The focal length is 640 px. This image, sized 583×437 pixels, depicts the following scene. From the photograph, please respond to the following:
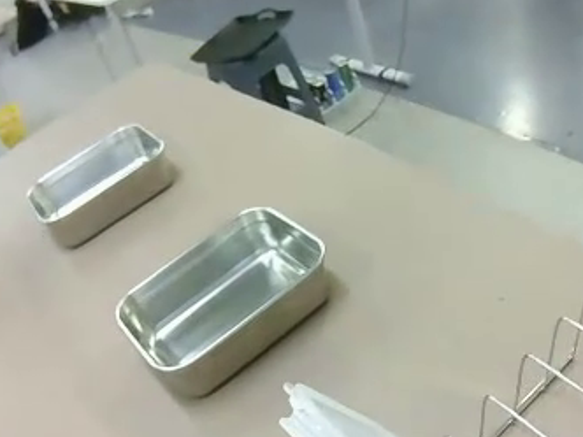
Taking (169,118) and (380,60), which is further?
(380,60)

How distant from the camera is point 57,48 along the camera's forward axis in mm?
4670

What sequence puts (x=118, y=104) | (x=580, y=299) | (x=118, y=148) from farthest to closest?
(x=118, y=104)
(x=118, y=148)
(x=580, y=299)

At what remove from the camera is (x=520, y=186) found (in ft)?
6.47

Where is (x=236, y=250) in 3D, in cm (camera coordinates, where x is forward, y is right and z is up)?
(63.6, -5.5, -3.1)

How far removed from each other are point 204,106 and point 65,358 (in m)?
0.48

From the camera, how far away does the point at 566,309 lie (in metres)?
0.50

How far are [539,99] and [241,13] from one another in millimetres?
2212

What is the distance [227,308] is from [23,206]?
1.531 ft

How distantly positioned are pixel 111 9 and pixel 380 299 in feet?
4.71

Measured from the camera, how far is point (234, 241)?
2.072 feet

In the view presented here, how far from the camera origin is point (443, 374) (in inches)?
19.17

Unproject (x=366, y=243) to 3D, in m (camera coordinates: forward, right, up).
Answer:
(0.632, 0.075, -0.024)

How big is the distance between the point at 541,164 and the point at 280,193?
61.48 inches

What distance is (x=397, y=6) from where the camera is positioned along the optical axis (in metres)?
3.34

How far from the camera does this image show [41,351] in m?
0.65

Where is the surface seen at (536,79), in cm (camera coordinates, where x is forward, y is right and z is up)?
(244.1, 100.0, 58.2)

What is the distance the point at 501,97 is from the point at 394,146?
50.4cm

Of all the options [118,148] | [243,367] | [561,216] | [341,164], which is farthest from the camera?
[561,216]

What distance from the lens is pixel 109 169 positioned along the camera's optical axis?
0.88 meters

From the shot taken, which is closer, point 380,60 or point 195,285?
point 195,285

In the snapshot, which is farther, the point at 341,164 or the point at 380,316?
the point at 341,164

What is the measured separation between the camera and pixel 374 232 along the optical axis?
2.097 ft
